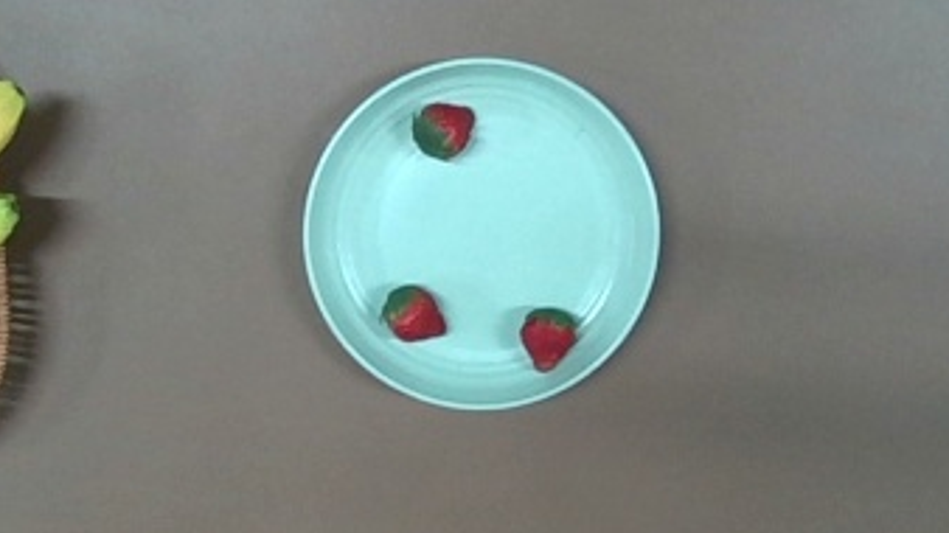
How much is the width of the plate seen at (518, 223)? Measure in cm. about 20.0 centimeters
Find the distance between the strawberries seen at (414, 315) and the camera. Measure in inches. about 24.2 inches
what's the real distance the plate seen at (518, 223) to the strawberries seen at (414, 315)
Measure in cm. about 8.0 centimeters
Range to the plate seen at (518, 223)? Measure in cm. about 62.8 centimeters
